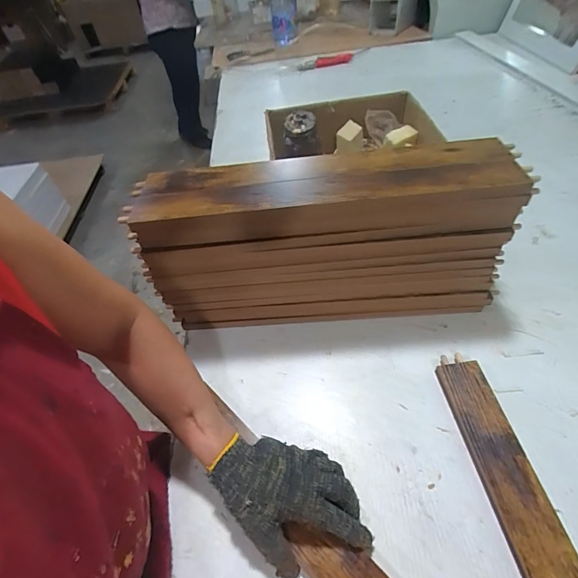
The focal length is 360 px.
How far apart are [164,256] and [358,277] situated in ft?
0.841

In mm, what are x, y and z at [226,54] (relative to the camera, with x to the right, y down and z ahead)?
(-258, -975, 1489)

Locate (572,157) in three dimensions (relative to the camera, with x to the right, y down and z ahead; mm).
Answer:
(609, -282, 769)

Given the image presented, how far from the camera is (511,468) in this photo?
15.36 inches

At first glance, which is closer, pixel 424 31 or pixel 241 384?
pixel 241 384

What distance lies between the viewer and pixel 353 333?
536mm

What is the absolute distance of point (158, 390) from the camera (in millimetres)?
375

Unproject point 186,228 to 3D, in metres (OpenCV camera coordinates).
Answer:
(-0.123, -0.073, 0.427)

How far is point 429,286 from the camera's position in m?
0.494

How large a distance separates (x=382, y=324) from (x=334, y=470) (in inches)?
9.04

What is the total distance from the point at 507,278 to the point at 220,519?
0.530 meters

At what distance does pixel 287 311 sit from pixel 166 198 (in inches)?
9.04

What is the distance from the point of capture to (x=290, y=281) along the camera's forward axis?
0.496 m

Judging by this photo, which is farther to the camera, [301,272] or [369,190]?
[301,272]

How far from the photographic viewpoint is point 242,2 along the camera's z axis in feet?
6.905

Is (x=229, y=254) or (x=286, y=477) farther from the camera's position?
(x=229, y=254)

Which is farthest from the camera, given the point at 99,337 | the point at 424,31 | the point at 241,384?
the point at 424,31

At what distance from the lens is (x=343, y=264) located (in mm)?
471

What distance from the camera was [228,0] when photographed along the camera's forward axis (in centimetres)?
225.5

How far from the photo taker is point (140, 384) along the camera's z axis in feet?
1.226

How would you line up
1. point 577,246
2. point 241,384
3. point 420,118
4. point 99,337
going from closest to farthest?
point 99,337
point 241,384
point 577,246
point 420,118

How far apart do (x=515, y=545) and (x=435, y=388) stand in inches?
6.79

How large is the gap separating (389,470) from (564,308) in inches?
14.12
